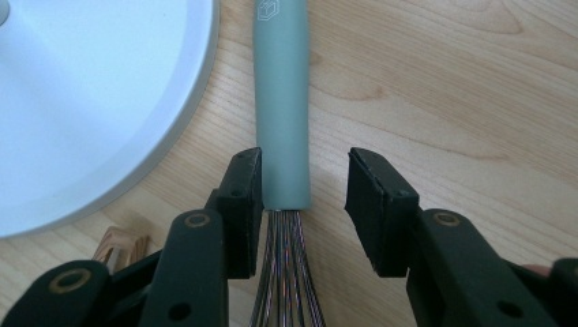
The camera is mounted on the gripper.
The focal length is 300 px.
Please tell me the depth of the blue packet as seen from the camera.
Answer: not in this picture
Do you have the grey-green handle in sight?
Answer: yes
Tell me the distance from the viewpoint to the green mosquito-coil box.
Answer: no green mosquito-coil box in this image
